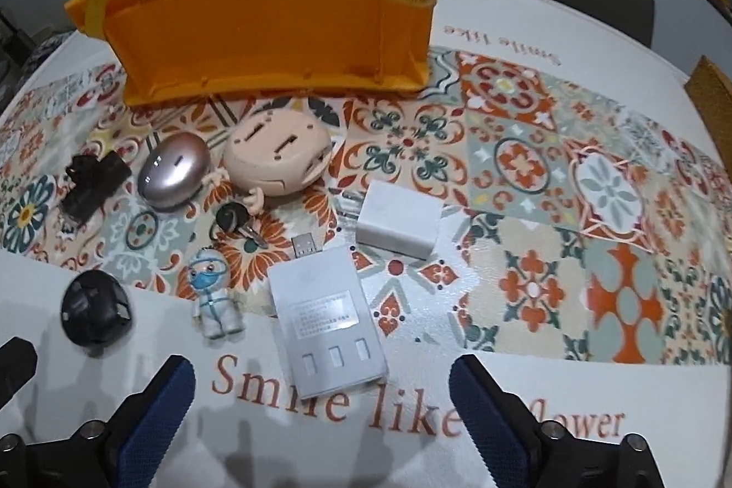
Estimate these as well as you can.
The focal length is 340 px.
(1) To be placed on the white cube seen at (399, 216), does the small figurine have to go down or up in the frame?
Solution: up
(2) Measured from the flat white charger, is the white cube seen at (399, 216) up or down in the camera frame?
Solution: up
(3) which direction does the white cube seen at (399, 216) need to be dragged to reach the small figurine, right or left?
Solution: left
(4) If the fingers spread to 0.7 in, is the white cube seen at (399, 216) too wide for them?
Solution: yes
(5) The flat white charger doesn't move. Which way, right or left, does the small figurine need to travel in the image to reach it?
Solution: right
